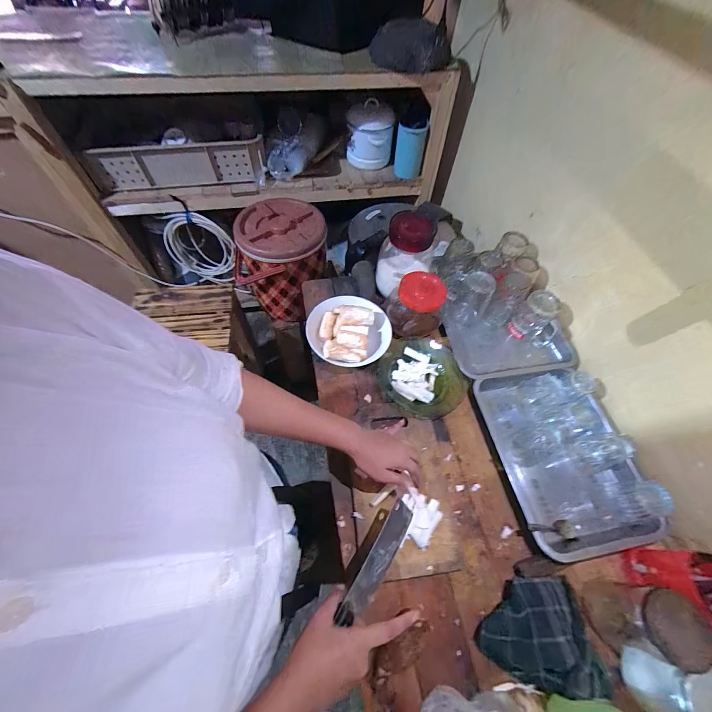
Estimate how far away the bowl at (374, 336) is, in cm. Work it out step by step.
Edge pixels: (305, 331), (391, 331)
True size ≈ 19.8 cm
Size in pixels = 391 − 305 = 86 px
Focal length ≈ 300 px
Depth = focal length × true size / size in pixels = 300 × 19.8 / 86 = 69.1 cm
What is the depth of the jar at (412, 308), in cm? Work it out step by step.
Edge pixels: (416, 271), (416, 337)
True size ≈ 15.2 cm
Size in pixels = 337 − 271 = 66 px
Depth = focal length × true size / size in pixels = 300 × 15.2 / 66 = 69.1 cm
